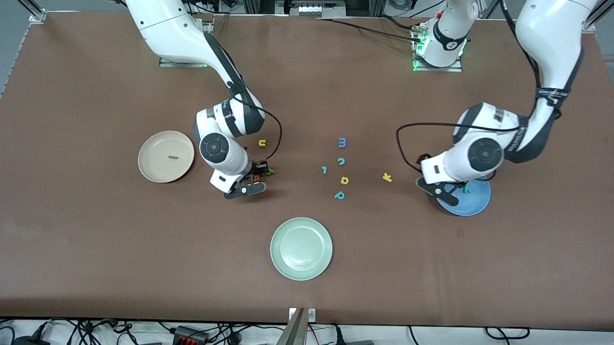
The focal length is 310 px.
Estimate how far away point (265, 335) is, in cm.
95.3
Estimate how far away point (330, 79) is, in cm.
123.1
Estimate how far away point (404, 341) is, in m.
0.945
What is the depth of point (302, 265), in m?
1.008
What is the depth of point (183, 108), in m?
1.207
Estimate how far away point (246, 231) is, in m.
1.048
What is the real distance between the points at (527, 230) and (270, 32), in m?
1.211
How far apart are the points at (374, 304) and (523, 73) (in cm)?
108.0
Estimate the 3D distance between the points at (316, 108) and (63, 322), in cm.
108.8
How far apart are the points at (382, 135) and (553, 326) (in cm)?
80.0
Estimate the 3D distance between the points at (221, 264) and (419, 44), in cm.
112.4
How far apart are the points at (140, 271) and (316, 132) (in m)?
0.758
